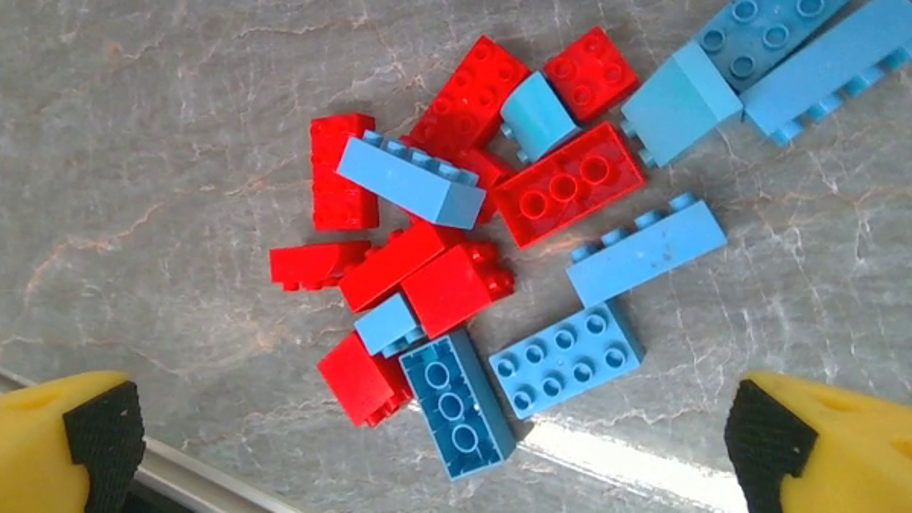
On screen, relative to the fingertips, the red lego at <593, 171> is higher.
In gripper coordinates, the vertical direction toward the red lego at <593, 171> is down.
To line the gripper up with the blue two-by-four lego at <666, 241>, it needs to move 95 mm right.
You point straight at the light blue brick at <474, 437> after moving 21 mm right and 171 mm down.
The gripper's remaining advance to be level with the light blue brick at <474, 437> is 137 mm.
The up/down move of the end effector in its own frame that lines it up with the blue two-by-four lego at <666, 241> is 57 mm down.
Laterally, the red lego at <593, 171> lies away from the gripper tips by 72 mm right.
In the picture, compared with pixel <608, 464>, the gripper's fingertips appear higher.
